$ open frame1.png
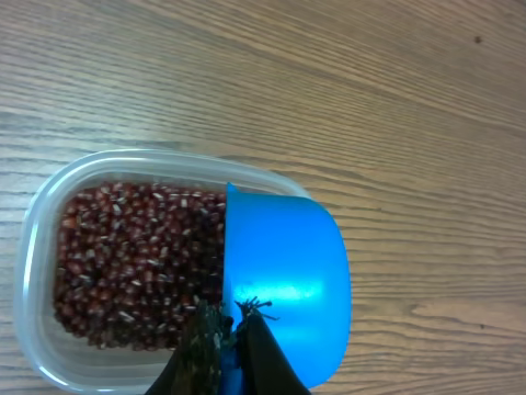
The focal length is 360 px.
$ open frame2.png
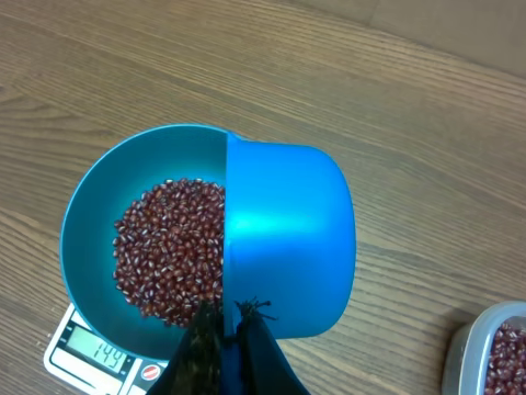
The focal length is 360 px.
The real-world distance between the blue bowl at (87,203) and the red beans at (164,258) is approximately 7.2 centimetres.
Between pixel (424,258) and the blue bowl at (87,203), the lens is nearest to the blue bowl at (87,203).
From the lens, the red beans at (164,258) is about 27.9 centimetres away.
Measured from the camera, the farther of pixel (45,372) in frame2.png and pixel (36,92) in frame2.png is pixel (36,92) in frame2.png.
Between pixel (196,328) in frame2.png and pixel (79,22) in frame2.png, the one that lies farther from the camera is pixel (79,22) in frame2.png.
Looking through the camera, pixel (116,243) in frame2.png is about 28.7 centimetres away.
